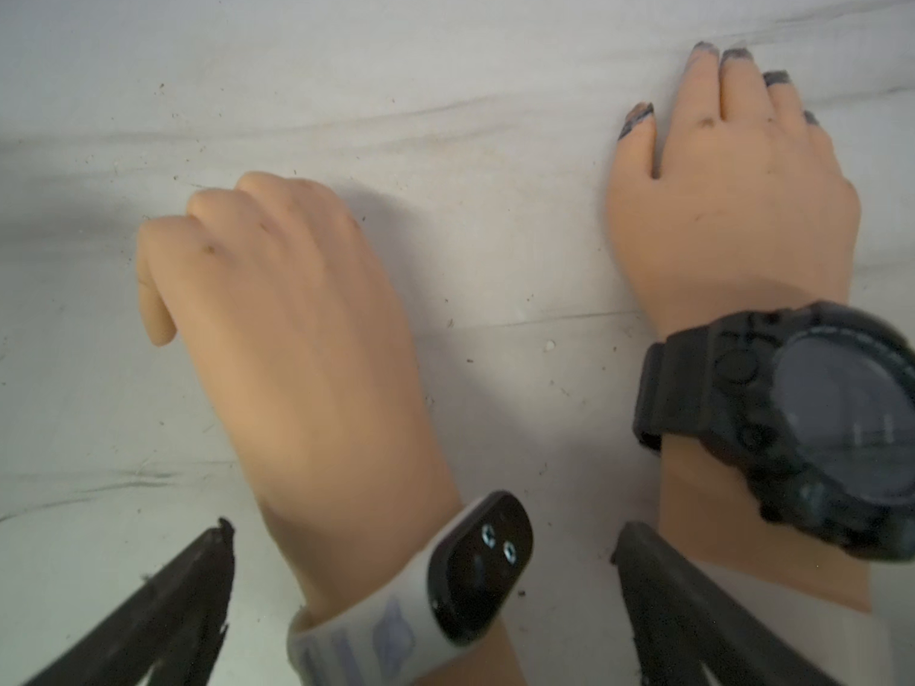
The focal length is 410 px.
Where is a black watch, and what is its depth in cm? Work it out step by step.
Pixel: (803, 393)
Edge pixels: (776, 521), (861, 311)
Apparent span = √((861 − 776)² + (521 − 311)²) = 227 px
Physical span ≈ 5.2 cm
Depth = focal length × physical span ÷ apparent span = 410 × 5.2 ÷ 227 = 9.4 cm
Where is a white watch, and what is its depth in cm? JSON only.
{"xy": [429, 614], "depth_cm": 8.4}
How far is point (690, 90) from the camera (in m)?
0.19
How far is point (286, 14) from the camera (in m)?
0.28
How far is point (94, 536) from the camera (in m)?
0.15
